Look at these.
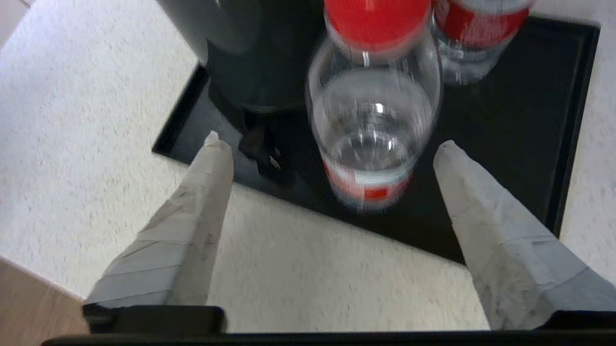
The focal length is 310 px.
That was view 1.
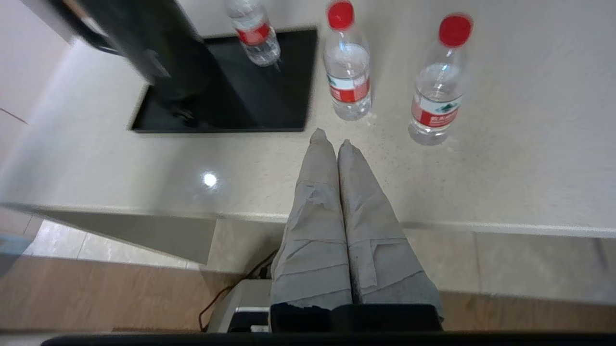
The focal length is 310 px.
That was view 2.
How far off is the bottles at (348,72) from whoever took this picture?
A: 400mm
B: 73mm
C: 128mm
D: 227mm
A
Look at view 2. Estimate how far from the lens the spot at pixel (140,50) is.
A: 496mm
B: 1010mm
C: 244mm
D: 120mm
A
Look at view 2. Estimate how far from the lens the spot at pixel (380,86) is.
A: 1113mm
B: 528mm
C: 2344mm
B
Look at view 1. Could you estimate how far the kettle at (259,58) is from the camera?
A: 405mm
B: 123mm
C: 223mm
C
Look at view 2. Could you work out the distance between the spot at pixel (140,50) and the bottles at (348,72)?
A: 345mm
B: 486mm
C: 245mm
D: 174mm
A
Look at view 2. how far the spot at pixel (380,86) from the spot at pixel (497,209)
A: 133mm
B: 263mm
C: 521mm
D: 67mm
B
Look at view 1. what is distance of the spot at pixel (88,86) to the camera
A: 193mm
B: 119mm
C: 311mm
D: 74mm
C
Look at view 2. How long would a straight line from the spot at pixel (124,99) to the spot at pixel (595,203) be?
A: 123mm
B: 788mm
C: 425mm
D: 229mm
B
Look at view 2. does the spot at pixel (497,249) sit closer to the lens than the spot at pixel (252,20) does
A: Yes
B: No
B
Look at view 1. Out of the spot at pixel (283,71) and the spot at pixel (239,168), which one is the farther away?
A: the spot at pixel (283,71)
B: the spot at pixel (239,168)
B
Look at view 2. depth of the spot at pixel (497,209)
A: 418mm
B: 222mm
A
